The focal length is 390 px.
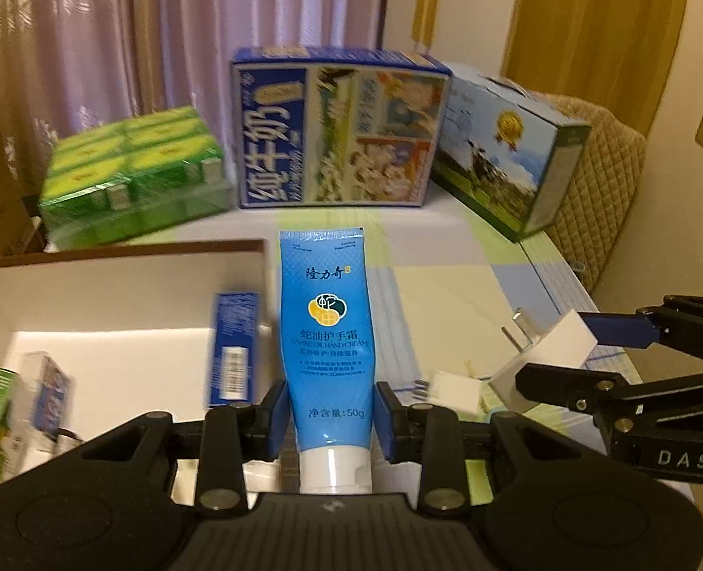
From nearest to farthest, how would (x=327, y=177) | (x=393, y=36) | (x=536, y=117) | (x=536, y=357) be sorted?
(x=536, y=357)
(x=536, y=117)
(x=327, y=177)
(x=393, y=36)

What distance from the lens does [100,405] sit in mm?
304

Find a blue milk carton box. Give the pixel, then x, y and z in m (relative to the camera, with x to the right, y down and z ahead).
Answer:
(337, 133), at (-0.017, -0.203, 0.483)

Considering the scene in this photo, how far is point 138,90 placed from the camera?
44.62 inches

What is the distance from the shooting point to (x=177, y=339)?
37.3cm

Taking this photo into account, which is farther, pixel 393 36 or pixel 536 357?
pixel 393 36

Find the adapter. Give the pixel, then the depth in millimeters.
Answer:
(555, 344), 170 millimeters

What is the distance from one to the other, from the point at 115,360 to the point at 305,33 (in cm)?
125.4

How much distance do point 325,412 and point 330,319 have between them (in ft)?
0.141

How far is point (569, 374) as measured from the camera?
0.468ft

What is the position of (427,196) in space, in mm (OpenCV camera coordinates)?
(128, -151, 628)

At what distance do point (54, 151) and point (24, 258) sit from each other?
1.042 feet

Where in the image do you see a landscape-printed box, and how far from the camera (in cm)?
[507, 159], 51.0 cm

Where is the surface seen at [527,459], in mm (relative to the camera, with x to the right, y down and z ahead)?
(37, 36, 69)

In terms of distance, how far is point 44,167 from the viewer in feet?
4.033

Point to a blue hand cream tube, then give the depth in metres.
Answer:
(326, 339), 0.164 metres

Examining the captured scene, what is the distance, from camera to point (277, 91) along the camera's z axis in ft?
1.395

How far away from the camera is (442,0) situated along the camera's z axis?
0.734 m

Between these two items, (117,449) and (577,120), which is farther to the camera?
(577,120)

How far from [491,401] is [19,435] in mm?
478

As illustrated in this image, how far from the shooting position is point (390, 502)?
5.9 centimetres
